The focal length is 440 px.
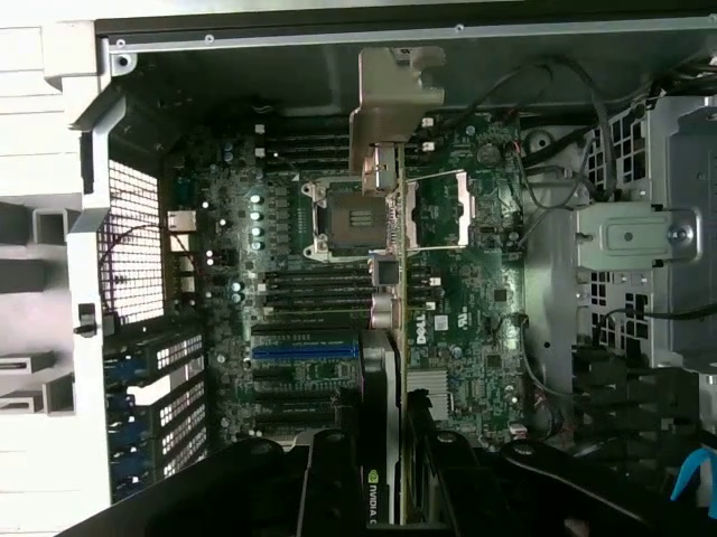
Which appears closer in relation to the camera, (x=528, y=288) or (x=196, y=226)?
(x=196, y=226)

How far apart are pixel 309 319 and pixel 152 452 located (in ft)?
0.524

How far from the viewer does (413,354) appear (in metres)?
0.396

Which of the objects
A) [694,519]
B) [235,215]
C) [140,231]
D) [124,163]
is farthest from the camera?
[235,215]

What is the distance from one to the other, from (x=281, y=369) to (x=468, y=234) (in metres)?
0.201

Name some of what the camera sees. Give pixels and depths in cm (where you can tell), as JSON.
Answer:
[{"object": "gpu", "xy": [393, 112]}, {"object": "motherboard", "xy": [469, 281], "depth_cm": 39.3}]

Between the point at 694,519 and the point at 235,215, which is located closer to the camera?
the point at 694,519

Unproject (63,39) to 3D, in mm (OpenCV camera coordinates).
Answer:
(-164, -131, 244)

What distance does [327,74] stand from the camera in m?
0.300

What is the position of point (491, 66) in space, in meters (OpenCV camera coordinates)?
(0.089, -0.138, 0.292)

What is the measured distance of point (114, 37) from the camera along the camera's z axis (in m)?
0.243

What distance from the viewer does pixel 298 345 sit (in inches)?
15.57

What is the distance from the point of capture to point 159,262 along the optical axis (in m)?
0.356

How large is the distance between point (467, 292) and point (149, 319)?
26.4cm

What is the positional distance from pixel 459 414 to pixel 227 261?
24.9cm

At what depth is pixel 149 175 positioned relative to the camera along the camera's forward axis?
34.5 centimetres

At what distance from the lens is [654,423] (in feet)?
1.034

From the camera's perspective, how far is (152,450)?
0.294 meters
